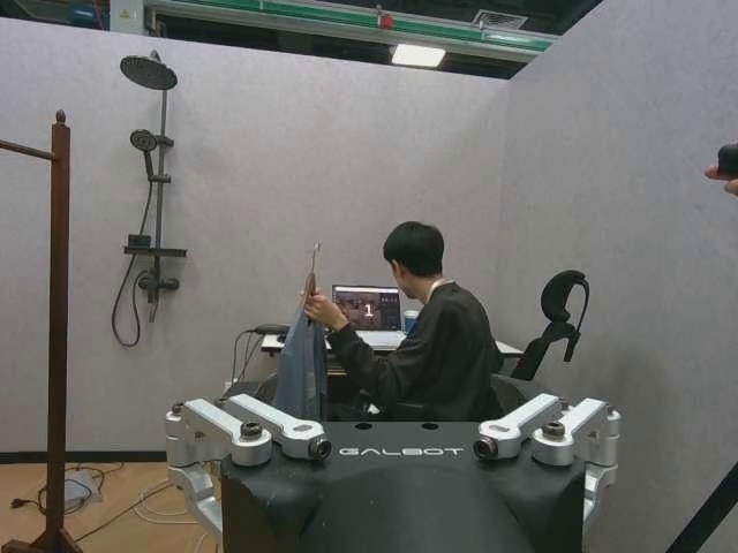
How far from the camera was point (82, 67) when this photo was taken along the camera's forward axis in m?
2.228

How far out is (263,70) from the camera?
2.349 m

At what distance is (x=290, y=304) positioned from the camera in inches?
95.24

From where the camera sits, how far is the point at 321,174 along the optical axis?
241.8cm

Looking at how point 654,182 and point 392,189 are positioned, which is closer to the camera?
point 654,182

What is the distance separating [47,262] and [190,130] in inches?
38.34

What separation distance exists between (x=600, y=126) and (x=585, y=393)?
1.028 meters

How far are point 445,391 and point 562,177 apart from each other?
116.3 cm

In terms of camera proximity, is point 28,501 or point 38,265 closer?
point 28,501

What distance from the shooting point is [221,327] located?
2.387m

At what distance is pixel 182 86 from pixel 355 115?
2.947 feet

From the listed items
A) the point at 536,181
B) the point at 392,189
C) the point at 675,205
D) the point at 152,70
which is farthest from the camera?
the point at 392,189

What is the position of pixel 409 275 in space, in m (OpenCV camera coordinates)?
(0.155, -0.013, 1.553)

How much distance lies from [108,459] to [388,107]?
2.378m

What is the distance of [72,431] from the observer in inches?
90.65

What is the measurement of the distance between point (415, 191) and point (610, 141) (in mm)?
1040

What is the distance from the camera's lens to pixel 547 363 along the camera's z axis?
1.983 metres

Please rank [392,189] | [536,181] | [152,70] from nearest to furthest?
[152,70] < [536,181] < [392,189]

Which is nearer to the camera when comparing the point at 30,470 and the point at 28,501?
the point at 28,501

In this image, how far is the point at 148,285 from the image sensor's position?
2224mm

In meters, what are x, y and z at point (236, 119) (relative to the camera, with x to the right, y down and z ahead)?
(-0.664, -0.836, 2.343)

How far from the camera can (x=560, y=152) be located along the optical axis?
1995mm

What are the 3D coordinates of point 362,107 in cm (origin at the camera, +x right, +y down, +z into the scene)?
(-1.0, -92.8, 243.1)
